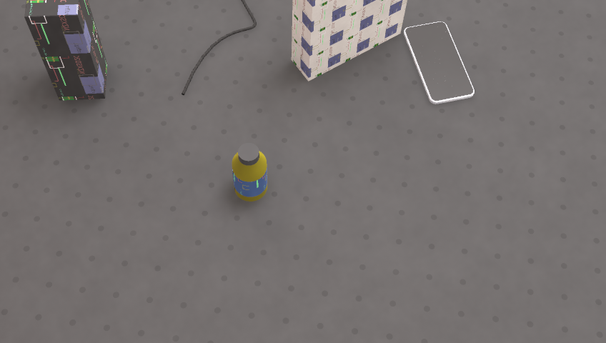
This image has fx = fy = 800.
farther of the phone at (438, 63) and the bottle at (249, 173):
phone
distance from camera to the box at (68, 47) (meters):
1.18
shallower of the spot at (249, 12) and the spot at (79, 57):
spot at (79, 57)
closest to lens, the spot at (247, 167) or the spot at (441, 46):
spot at (247, 167)
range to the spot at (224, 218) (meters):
1.20
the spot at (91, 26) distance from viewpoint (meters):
1.21
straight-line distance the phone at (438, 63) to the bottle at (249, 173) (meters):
0.40
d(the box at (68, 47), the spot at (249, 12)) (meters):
0.34
